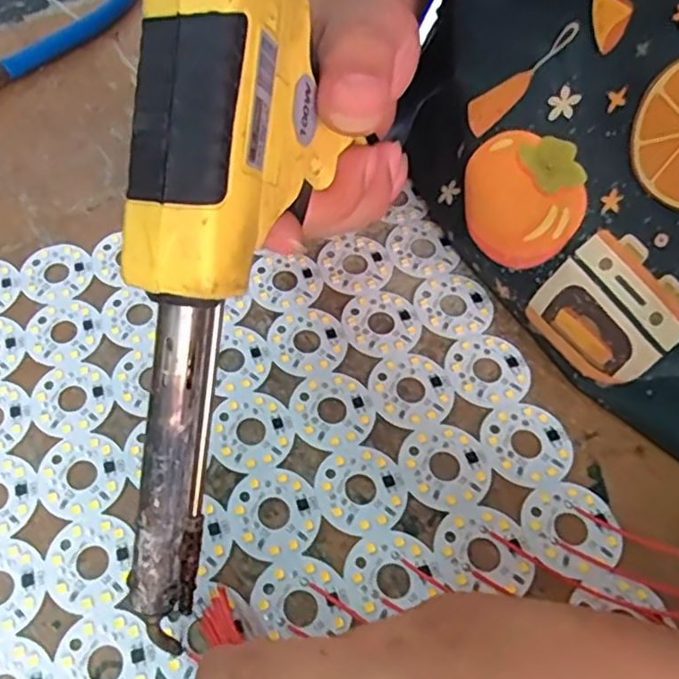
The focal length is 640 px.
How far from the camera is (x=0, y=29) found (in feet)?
1.146

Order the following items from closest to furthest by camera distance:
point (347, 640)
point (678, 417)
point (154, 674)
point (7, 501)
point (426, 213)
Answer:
point (347, 640), point (154, 674), point (7, 501), point (678, 417), point (426, 213)

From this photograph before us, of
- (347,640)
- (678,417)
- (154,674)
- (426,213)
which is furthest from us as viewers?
(426,213)

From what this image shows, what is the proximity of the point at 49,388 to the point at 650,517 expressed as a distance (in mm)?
216

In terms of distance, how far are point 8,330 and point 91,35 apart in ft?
0.649

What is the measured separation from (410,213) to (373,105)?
0.106 metres

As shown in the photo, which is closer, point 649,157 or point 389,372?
point 649,157

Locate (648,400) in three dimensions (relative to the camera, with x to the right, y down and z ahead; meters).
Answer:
(0.104, 0.021, 0.236)

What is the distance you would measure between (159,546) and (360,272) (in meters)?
0.147

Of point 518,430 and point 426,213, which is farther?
point 426,213

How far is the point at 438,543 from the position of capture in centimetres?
21.6

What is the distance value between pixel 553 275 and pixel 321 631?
0.458 feet

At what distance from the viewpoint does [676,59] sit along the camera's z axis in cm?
19.9

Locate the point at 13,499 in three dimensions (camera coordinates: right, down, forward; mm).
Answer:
(-112, 55, 209)

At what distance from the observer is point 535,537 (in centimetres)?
22.0

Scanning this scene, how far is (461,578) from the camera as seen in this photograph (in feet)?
0.693

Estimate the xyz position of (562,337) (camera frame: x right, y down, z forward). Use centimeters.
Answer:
(7.6, -0.1, 23.8)

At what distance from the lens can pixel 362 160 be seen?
8.94 inches

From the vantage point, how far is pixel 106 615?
0.636ft

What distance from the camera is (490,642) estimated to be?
133mm

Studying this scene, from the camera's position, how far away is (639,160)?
21.1cm

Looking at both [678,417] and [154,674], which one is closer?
[154,674]

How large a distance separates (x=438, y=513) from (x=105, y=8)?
32.6 centimetres
